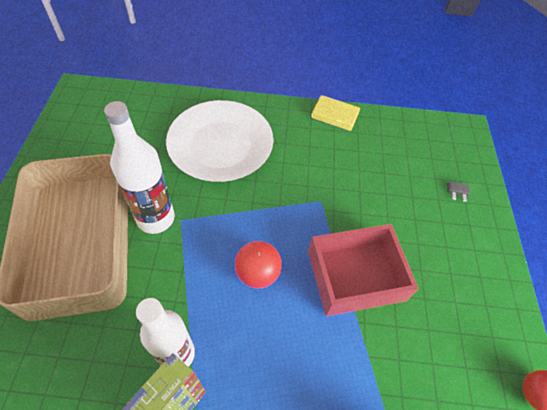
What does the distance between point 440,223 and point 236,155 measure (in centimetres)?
45.8

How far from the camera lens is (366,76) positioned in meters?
2.058

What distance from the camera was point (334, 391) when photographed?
66.6 cm

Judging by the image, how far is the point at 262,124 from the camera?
94.0 centimetres

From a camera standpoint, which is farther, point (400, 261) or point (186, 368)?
point (400, 261)

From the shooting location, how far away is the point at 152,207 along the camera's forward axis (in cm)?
72.3

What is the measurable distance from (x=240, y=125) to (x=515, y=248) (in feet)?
2.106

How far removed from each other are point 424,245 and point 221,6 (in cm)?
202.9

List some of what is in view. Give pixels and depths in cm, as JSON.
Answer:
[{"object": "bin", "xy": [65, 240], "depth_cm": 77.4}, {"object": "sponge", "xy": [335, 113], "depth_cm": 96.3}, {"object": "charger", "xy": [458, 189], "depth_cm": 88.0}, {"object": "bottle", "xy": [139, 173], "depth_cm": 63.8}]

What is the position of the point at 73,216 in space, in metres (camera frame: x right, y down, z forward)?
(-0.400, 0.024, 0.803)

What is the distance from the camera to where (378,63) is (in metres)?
2.116

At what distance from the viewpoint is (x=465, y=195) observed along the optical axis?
879 mm

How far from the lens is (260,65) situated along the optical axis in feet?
6.754

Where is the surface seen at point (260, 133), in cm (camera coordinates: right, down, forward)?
(-3.1, -16.6, 93.4)

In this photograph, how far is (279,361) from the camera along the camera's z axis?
0.685 m

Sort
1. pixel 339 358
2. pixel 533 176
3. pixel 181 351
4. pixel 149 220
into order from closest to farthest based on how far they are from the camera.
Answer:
pixel 181 351
pixel 339 358
pixel 149 220
pixel 533 176

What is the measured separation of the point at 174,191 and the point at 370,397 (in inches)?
21.01
